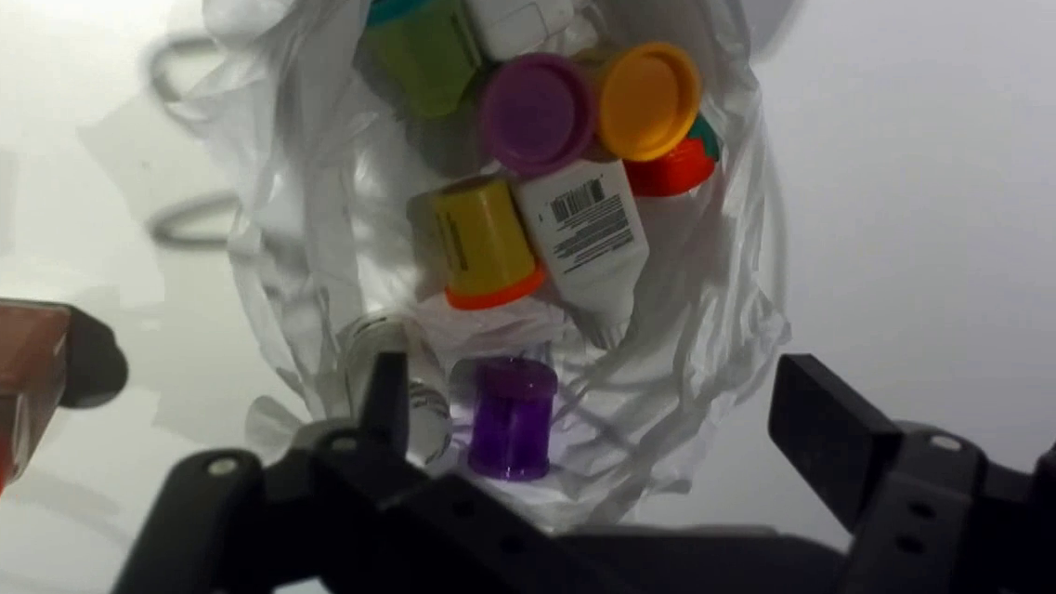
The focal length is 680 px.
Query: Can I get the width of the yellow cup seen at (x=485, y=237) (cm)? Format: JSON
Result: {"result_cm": 4.1}
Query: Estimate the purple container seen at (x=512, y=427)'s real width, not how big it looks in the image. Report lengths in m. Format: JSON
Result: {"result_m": 0.041}
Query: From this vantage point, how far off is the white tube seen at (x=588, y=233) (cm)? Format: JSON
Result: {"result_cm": 34.0}
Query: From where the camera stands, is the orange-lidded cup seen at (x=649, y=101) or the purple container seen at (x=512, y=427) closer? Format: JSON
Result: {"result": "orange-lidded cup"}
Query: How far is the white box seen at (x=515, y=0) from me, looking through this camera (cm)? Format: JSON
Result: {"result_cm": 29.3}
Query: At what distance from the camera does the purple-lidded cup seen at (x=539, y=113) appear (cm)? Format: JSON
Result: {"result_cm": 29.2}
